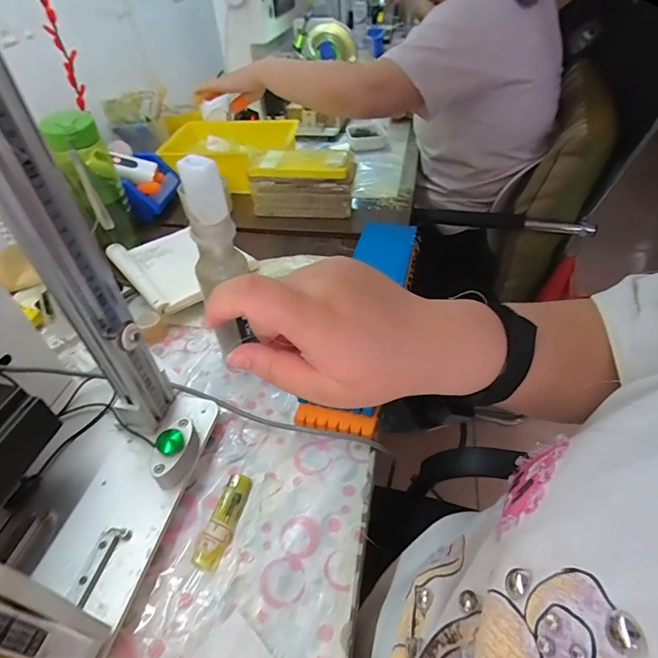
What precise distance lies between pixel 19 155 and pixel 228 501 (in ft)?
0.96

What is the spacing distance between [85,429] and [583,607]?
16.41 inches

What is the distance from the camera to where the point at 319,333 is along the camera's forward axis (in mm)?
196

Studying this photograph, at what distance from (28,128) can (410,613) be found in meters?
0.38

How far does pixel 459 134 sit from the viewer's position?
0.74 m

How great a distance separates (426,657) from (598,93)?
0.83 metres

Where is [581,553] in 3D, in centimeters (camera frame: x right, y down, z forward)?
(11.0, 9.8, 18.2)

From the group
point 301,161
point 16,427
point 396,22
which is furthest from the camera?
point 396,22

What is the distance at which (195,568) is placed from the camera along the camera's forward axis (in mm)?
335

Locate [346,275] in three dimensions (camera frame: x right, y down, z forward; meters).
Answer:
(0.009, -0.027, 0.215)

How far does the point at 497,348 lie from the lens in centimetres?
24.8

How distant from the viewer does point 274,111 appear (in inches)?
35.07

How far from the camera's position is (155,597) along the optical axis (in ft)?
1.05

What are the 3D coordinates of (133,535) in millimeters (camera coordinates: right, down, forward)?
(-157, 165, 336)

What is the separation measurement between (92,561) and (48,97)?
2.262 feet

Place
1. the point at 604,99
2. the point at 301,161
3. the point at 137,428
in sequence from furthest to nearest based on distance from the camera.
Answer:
the point at 604,99, the point at 301,161, the point at 137,428

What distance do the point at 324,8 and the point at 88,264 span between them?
1334 mm

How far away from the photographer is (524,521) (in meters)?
0.22

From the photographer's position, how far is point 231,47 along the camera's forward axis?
2.625 feet

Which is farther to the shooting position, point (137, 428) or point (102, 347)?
point (137, 428)

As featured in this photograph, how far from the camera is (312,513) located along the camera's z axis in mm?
367

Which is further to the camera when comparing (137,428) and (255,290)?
(137,428)

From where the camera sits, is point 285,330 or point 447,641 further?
point 447,641
